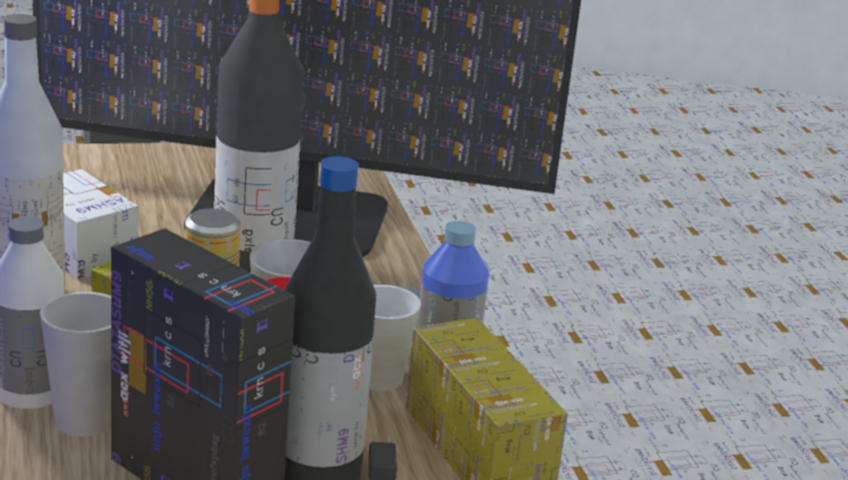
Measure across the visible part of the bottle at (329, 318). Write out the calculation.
Actual size ≈ 6.6 cm
Edges: (294, 318), (374, 318)
Size in pixels = 374 - 294 = 80 px
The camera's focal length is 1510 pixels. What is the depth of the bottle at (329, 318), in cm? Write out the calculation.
Distance from the camera = focal length · actual size / size in pixels = 1510 · 6.6 / 80 = 124.6 cm
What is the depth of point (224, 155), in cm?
159.1
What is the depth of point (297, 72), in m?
1.566
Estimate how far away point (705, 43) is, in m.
4.883
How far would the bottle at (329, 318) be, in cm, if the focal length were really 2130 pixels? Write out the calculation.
Distance from the camera = focal length · actual size / size in pixels = 2130 · 6.6 / 80 = 175.7 cm
